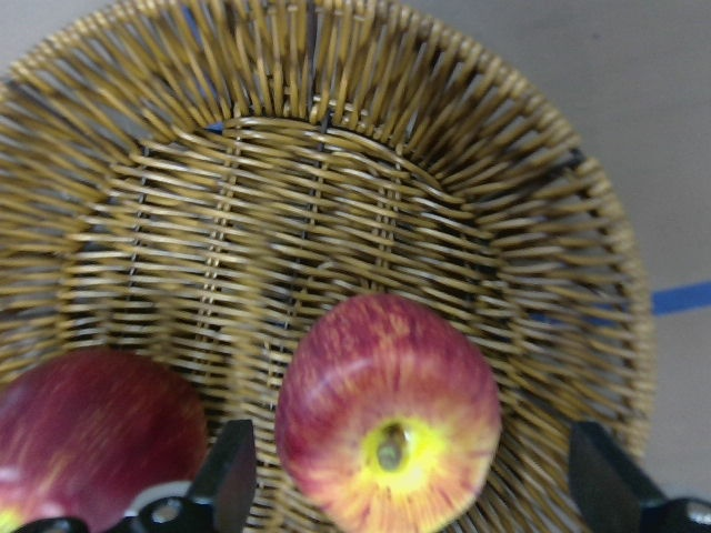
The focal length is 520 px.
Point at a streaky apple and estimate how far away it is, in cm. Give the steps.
Pixel: (389, 421)
Opposite edges: (299, 345), (478, 494)
Size in the image = √((478 - 299)² + (494 - 345)²) = 233 px
True size ≈ 7.8 cm
Depth = focal length × true size / size in the image = 520 × 7.8 / 233 = 17.4 cm
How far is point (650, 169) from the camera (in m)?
0.21
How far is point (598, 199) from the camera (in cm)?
16.9
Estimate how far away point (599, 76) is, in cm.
20.1
